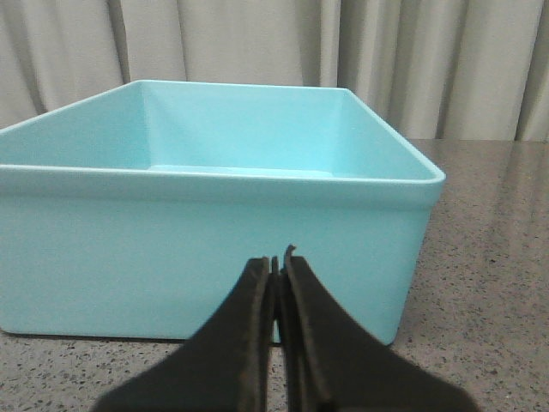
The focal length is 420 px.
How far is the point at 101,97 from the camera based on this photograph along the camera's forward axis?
0.365 m

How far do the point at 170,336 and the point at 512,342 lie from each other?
7.48 inches

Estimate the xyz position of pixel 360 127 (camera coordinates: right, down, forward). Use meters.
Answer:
(0.075, -0.052, 0.367)

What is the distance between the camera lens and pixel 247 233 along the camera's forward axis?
0.643ft

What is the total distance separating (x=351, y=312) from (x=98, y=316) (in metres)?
0.131

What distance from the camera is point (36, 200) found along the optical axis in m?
0.189

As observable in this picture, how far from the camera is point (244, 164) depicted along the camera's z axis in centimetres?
49.7

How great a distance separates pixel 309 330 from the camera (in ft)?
0.256

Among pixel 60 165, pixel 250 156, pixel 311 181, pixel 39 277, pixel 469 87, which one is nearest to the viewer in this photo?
pixel 311 181

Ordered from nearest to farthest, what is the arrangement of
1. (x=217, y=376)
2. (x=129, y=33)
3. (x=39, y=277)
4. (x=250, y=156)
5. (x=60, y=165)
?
(x=217, y=376) < (x=39, y=277) < (x=60, y=165) < (x=250, y=156) < (x=129, y=33)

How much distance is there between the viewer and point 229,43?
0.629 metres

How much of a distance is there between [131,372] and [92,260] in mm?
59

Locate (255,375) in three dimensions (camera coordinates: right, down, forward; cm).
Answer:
(-0.3, 2.9, 6.5)

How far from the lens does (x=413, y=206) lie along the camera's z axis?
0.189 meters

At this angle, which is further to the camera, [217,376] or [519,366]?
[519,366]

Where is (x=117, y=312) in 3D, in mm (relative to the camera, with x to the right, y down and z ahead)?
(-81, 64, 217)

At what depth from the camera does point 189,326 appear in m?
0.221

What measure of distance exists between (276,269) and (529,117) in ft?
2.318

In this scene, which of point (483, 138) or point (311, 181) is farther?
point (483, 138)

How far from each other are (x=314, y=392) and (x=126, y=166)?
390 mm

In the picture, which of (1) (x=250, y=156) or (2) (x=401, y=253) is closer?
(2) (x=401, y=253)

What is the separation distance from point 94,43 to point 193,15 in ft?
0.474

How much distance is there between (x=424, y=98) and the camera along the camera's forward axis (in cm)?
68.0
